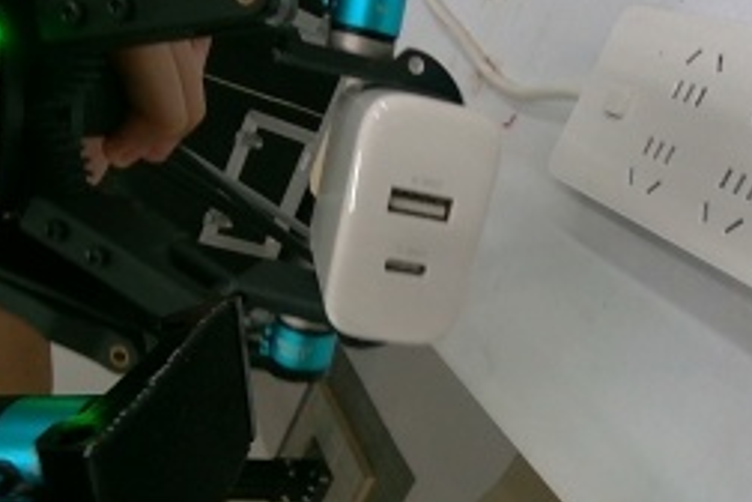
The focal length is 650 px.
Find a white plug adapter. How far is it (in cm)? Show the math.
Position in the image: (413, 147)
Edge pixels: (377, 338), (422, 97)
Size in pixels = √((422 − 377)² + (338 − 97)²) = 245 px
Physical size ≈ 4.6 cm
Depth = focal length × physical size / size in pixels = 650 × 4.6 / 245 = 12.2 cm
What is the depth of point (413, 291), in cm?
12.6
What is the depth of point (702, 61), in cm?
25.9
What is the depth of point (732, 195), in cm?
23.7
